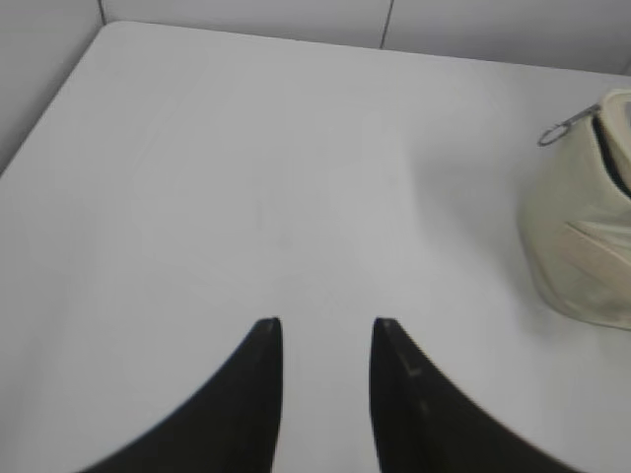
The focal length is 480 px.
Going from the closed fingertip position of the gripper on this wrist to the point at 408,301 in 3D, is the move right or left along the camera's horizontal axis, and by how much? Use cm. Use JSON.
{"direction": "right", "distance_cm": 7.8}

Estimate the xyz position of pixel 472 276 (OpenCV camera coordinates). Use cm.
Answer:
(14.3, 5.1, 44.3)

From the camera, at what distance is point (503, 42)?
72.3 cm

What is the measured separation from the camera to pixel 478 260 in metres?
0.456

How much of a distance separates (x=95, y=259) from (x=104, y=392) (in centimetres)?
11.8

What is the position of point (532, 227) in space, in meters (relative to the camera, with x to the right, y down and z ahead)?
(0.201, 0.006, 0.451)

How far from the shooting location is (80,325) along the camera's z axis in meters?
0.373

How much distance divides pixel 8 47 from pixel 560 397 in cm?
59.8

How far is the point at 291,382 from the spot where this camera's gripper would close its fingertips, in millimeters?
257

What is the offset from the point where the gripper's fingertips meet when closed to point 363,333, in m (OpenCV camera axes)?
(0.036, 0.056, 0.274)

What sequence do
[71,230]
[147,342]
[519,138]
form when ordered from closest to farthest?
[147,342] → [71,230] → [519,138]

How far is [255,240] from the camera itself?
0.442 meters

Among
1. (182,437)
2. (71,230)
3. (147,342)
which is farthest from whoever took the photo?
(71,230)

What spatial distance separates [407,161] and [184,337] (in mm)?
303

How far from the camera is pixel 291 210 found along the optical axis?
472mm

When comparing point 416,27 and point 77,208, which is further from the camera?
point 416,27

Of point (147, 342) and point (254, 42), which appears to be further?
point (254, 42)

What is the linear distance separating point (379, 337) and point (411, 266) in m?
0.343

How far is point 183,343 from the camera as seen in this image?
0.373 meters

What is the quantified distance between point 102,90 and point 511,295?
1.604ft

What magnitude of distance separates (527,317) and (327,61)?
409 millimetres

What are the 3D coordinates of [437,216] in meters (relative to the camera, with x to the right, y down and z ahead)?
(0.122, -0.004, 0.487)

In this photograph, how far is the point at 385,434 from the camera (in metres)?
0.100

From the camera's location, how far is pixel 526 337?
0.409m

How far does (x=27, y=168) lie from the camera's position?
0.471 m

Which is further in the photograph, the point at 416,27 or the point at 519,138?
the point at 416,27

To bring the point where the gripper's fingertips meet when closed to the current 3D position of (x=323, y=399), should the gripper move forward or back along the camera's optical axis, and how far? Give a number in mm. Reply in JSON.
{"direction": "forward", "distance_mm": 236}
